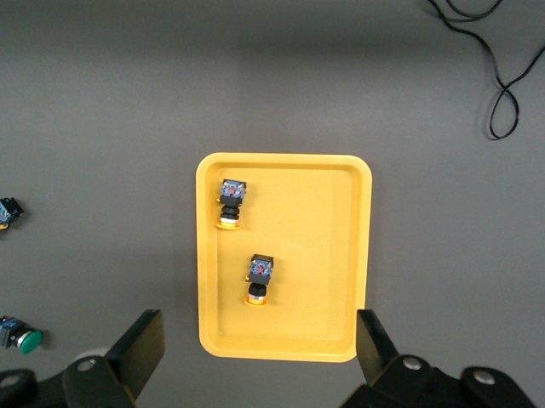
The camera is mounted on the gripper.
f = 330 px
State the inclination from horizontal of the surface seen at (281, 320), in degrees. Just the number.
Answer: 0
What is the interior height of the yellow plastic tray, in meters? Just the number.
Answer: 0.028
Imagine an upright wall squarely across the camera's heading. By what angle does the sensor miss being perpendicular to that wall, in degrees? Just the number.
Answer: 9
